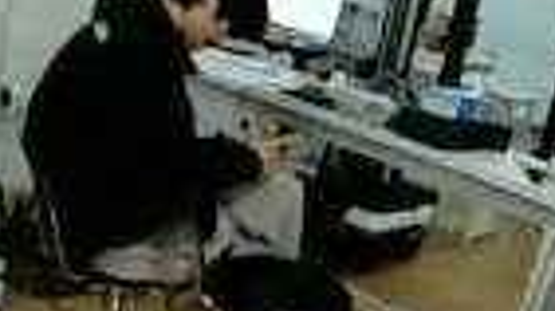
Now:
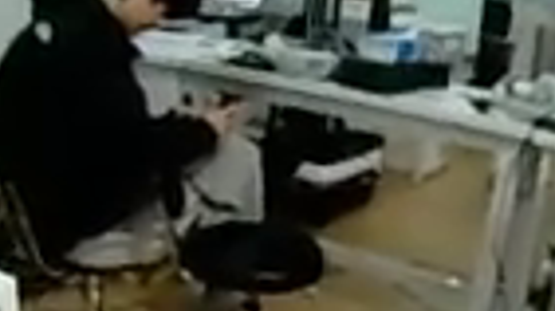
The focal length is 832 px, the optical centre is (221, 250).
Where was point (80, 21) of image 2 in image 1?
[140, 27]
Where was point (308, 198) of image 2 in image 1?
[352, 244]
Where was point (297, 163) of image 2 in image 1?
[345, 206]
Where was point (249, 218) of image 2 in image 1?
[283, 254]
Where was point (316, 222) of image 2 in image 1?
[356, 269]
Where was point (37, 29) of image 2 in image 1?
[95, 29]
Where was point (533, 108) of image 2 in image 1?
out of view
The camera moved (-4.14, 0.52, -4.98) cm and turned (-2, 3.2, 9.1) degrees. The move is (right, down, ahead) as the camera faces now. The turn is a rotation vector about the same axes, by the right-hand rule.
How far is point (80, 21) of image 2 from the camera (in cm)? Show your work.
Same point in image 1: (140, 27)
Lens distortion: too large to triangulate
Depth by eye ≈ 164.0 cm
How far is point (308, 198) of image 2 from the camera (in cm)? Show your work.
Same point in image 1: (352, 244)
Lens distortion: small
Corrected for the turn = (352, 244) rotated by (2, -3.2, -9.1) degrees = (300, 198)
Disparity in x = 300 − 308 = -8 px, too small to triangulate
Depth by eye ≈ 339.5 cm
